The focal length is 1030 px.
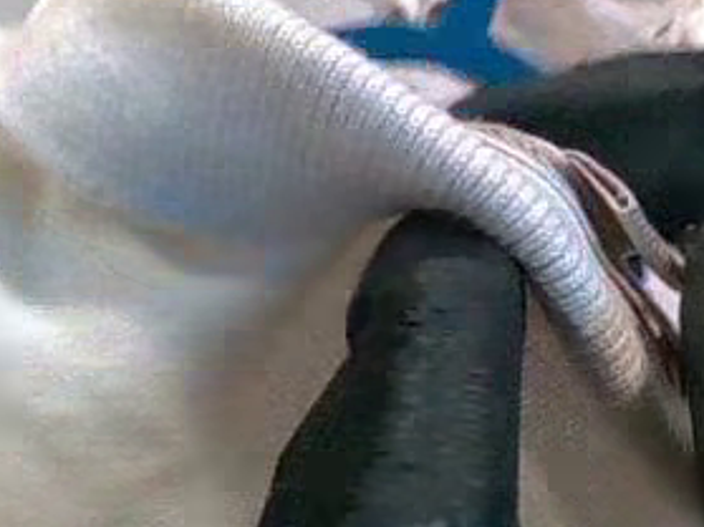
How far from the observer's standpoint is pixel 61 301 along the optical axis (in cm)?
11.2

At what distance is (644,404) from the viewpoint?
93 millimetres

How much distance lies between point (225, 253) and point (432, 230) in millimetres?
27

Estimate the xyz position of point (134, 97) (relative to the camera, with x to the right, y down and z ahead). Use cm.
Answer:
(-1.9, -1.5, 9.6)

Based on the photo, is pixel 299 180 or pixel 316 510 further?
pixel 299 180

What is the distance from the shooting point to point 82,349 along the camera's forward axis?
0.367 ft

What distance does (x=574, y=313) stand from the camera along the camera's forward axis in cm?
8.5

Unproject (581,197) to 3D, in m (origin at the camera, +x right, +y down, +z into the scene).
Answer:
(0.020, -0.006, 0.089)

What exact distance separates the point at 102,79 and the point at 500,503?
0.187 feet

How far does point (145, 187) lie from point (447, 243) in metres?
0.03

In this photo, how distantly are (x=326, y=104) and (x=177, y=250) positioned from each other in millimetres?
27

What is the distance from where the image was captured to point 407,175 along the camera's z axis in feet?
0.28

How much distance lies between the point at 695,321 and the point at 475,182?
21mm

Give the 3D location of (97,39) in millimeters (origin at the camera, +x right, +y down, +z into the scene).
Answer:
(-23, -21, 96)

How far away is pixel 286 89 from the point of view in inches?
3.45

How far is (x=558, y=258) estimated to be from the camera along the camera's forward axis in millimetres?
83

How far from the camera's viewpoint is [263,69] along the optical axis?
0.288ft

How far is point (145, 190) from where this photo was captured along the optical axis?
0.334ft
